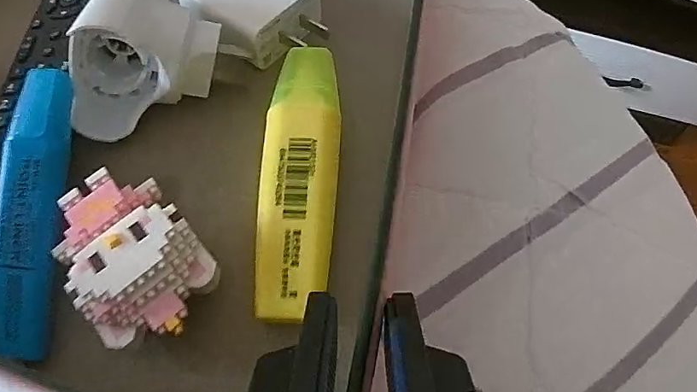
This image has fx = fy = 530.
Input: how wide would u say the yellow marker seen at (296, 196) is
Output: Around 25 millimetres
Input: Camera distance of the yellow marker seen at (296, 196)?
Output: Around 166 millimetres
